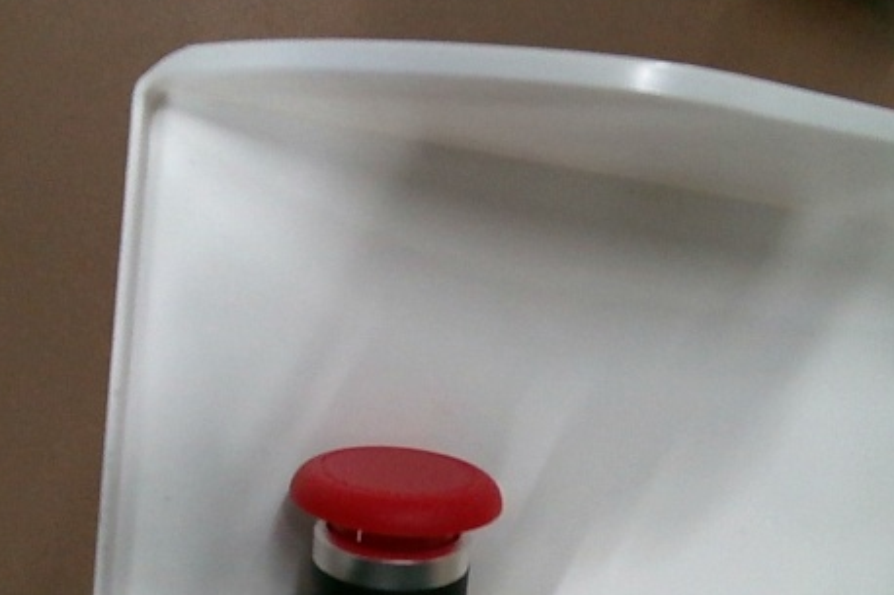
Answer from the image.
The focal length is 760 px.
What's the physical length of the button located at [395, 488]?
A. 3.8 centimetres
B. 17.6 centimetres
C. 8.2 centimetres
A.
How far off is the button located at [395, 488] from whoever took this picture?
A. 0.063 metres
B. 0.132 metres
B.
